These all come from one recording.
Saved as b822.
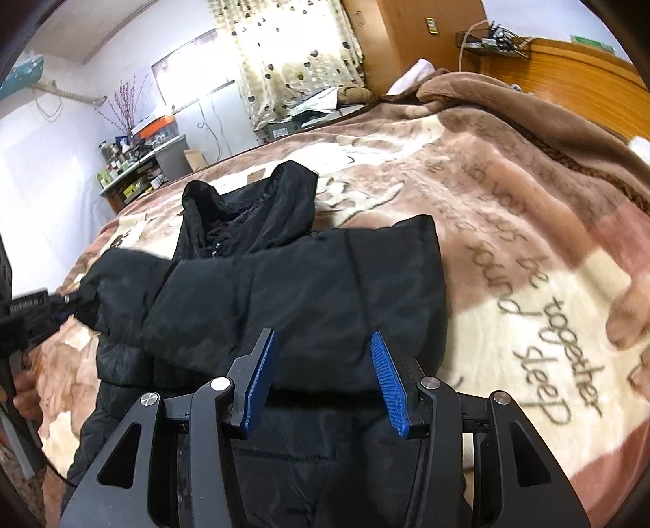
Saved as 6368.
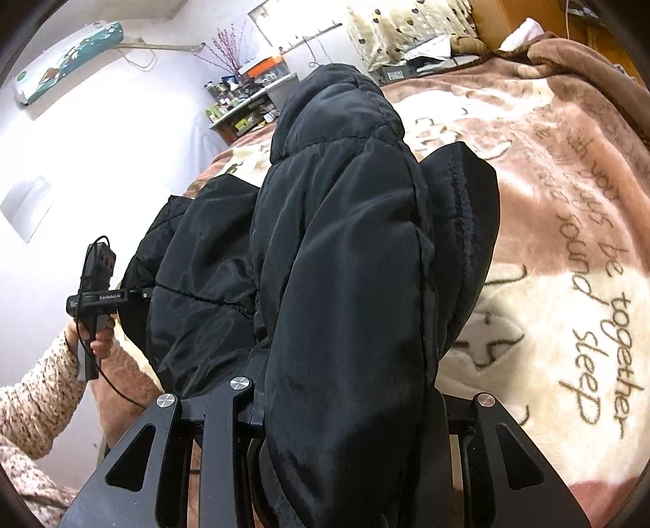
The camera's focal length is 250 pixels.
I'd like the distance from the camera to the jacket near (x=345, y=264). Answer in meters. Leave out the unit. 0.07
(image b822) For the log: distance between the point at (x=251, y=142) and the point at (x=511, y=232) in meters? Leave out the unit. 1.88
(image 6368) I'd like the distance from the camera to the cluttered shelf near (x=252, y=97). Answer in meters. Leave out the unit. 1.50
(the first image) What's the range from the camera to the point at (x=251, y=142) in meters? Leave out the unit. 1.68
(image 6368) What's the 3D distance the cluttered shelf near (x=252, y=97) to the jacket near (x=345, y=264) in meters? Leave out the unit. 2.02
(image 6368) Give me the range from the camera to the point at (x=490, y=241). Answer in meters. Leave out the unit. 0.10
